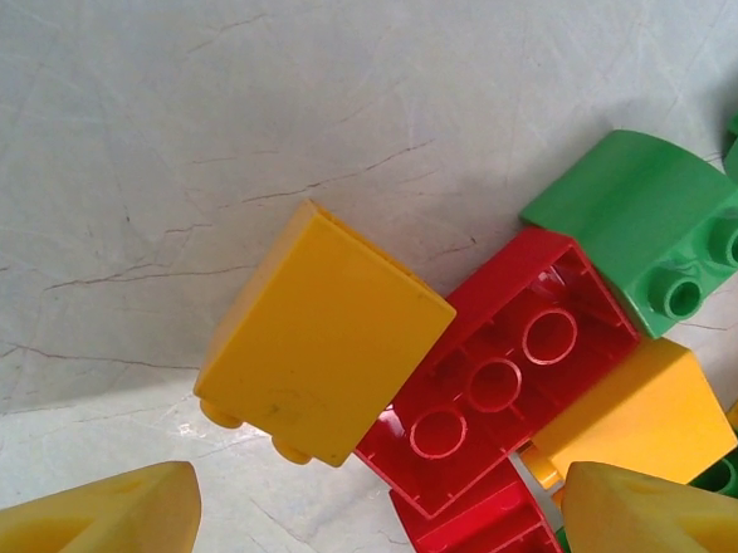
Query: Seen from the camera, is the motion right or left when the hand shifts sideways from where the yellow brick near (323, 332) is to where the red brick near (498, 378) is?
Result: Right.
Query: Facing the camera, which way do I nudge the yellow brick near (323, 332) so it gets nearer the red brick near (498, 378), my left or right?
Result: Left.
